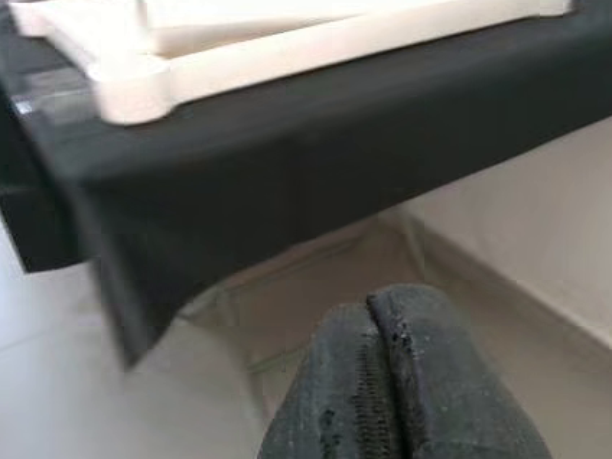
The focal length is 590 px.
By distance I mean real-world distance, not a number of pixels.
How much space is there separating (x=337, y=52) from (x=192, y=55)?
0.440ft

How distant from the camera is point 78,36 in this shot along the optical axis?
1.815 feet

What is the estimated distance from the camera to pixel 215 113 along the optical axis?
18.53 inches

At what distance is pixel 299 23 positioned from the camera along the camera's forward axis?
0.534 meters

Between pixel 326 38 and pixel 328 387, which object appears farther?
pixel 326 38

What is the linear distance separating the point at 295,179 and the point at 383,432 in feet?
1.319

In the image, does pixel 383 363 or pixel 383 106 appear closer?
pixel 383 363

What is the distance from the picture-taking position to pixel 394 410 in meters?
0.067

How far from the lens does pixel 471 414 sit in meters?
0.064

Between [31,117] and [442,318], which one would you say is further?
[31,117]

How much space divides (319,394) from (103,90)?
434 millimetres

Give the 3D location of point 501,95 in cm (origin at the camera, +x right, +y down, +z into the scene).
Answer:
(18.0, -12.2, 53.4)

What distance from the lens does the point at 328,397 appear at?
6.7 cm

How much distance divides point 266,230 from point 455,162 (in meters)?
0.193

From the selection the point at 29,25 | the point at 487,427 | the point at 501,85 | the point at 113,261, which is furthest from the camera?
the point at 29,25

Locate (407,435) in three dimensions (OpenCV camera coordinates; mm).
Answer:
(11, 23, 64)

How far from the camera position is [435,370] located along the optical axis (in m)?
0.070

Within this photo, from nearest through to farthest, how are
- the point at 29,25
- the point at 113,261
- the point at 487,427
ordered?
the point at 487,427 → the point at 113,261 → the point at 29,25

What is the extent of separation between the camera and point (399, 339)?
7.6 cm

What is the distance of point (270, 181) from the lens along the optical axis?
45.1cm

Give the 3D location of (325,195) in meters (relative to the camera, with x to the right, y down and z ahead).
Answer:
(0.017, -0.027, 0.483)

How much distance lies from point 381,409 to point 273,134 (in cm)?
39.8
